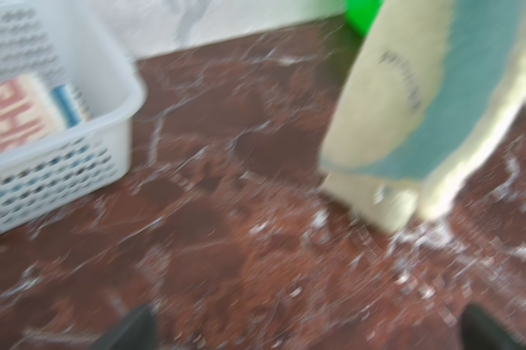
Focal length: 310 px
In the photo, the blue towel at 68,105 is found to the left of the gripper.
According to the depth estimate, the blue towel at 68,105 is 36.4 centimetres from the camera.
